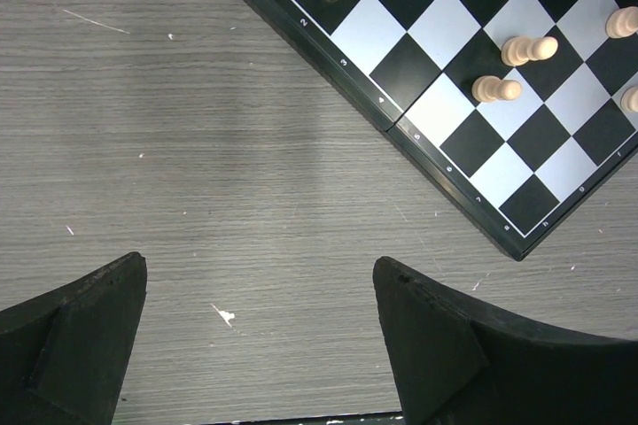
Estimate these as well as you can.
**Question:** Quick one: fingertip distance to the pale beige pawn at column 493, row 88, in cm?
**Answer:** About 17.1 cm

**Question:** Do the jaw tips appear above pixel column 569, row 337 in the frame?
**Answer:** Yes

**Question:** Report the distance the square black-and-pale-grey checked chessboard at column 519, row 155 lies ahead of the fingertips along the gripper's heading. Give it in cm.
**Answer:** About 10.4 cm

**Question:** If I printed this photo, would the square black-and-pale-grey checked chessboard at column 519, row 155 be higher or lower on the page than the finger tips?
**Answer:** Higher

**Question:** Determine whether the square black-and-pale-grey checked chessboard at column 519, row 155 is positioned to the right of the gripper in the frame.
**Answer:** Yes

